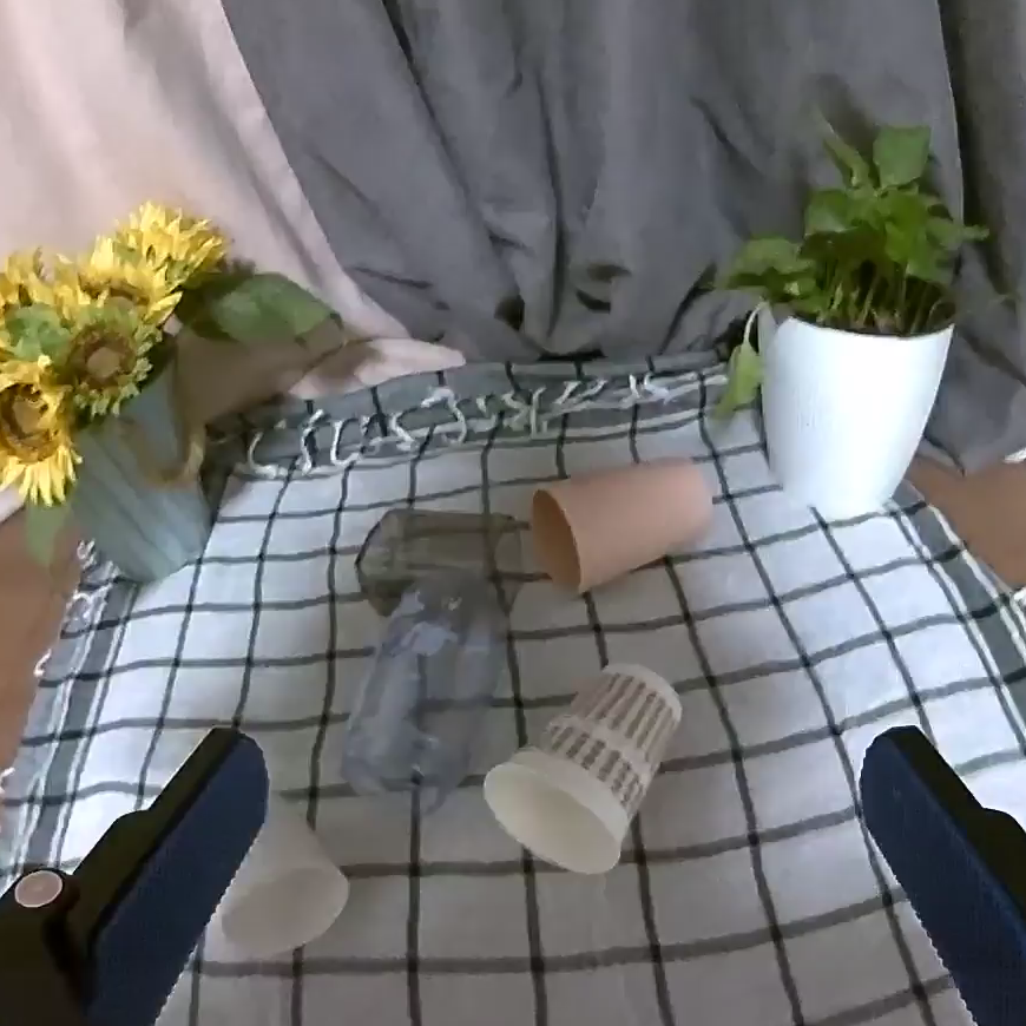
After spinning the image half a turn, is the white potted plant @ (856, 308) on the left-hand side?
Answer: yes
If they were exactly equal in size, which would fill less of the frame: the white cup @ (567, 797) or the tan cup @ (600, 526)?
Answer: the tan cup
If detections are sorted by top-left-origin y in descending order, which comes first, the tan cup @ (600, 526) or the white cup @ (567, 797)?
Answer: the white cup
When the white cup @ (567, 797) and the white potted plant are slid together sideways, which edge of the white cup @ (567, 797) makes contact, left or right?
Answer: right
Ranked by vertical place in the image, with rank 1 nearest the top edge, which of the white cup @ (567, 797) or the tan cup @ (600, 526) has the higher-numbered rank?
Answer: the white cup
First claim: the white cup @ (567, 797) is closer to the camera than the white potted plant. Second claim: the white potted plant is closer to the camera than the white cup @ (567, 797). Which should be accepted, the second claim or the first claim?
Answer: the first claim
